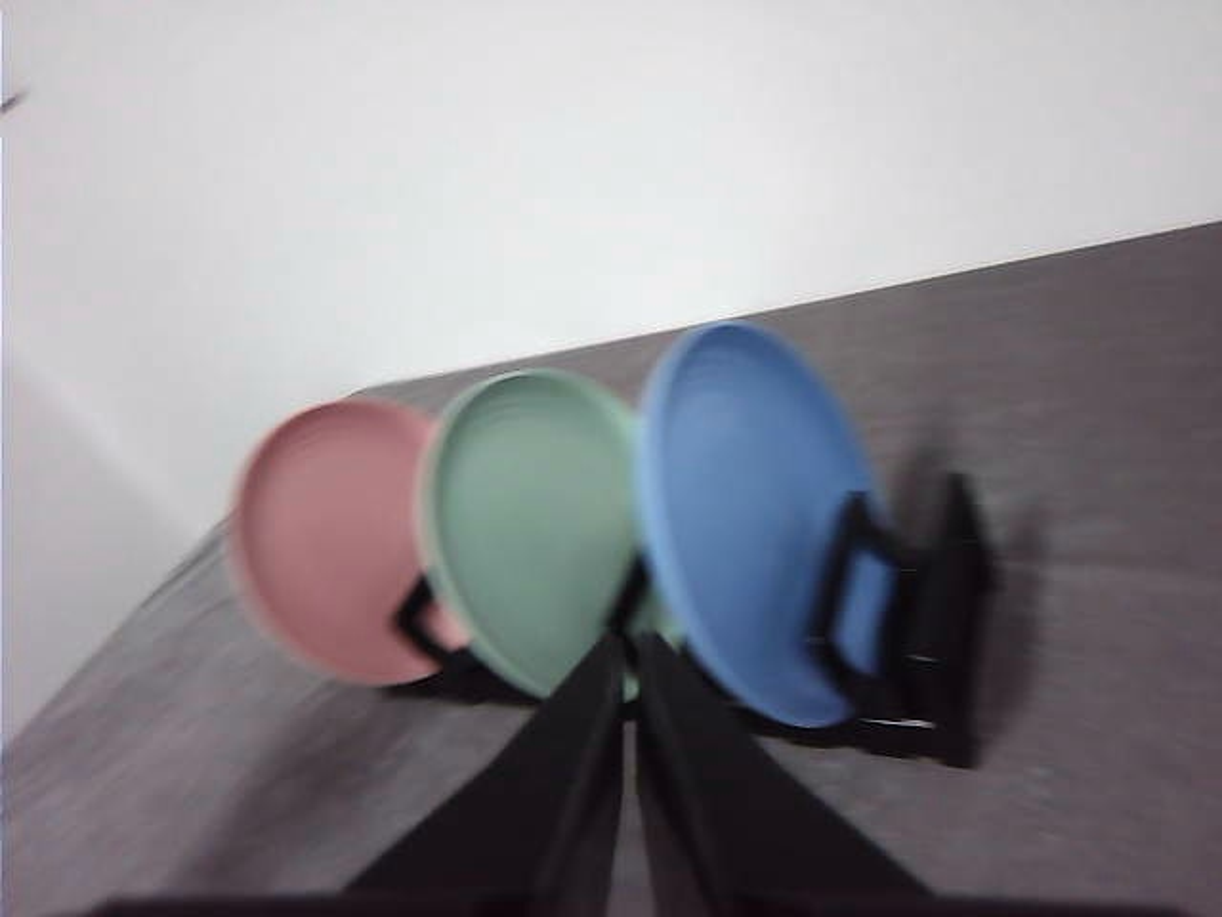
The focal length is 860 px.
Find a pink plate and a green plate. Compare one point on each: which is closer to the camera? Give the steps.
Pink plate: pixel (325, 553), depth ~ 58.7 cm
Green plate: pixel (527, 524), depth ~ 50.0 cm
Depths: 50.0 < 58.7
Answer: green plate
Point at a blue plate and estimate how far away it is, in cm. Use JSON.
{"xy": [749, 469], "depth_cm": 45.0}
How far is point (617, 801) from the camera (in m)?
0.11
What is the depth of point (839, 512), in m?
0.48
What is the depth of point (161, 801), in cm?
63.5
